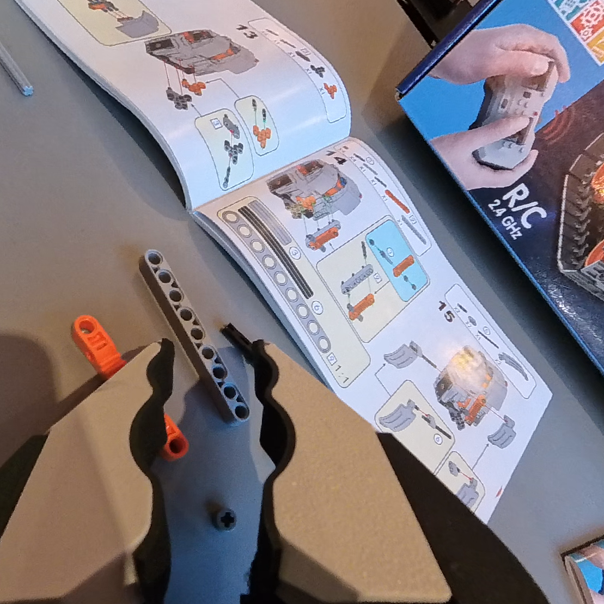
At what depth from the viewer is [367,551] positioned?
6.6 cm

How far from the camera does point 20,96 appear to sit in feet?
0.552

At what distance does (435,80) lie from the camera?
26.9 cm

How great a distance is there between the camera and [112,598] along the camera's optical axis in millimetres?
56

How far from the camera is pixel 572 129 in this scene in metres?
0.255

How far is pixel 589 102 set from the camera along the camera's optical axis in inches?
9.89

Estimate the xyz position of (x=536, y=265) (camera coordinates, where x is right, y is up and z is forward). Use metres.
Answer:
(0.118, 0.014, 0.268)

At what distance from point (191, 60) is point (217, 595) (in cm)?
22.0

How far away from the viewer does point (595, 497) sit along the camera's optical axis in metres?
0.250

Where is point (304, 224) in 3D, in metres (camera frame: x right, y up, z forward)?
(-0.002, 0.032, 0.211)

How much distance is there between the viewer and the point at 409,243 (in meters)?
0.254

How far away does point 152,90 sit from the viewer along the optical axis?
0.190 m

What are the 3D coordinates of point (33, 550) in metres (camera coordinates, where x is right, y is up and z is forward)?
(-0.042, -0.039, 0.057)
